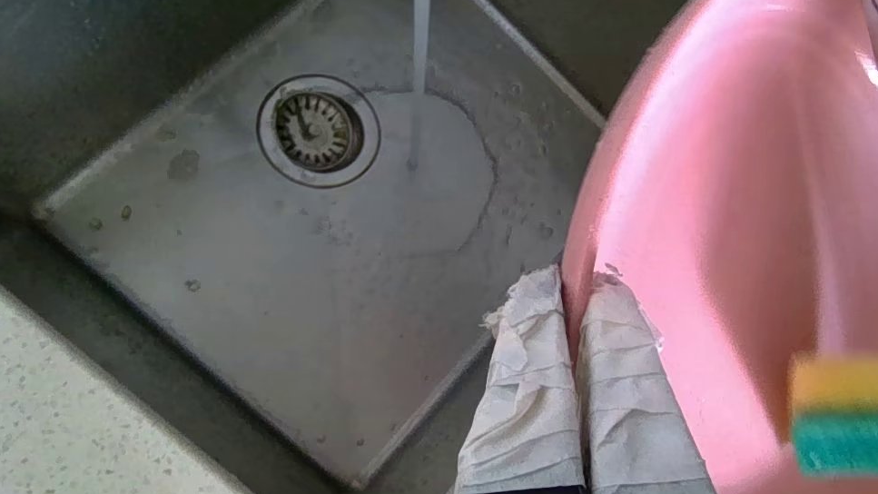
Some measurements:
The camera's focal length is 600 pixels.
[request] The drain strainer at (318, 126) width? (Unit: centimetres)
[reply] 12
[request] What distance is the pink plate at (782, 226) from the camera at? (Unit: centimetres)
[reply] 22
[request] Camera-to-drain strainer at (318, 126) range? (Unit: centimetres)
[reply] 60
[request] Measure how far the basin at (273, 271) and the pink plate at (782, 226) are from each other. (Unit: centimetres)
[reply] 47
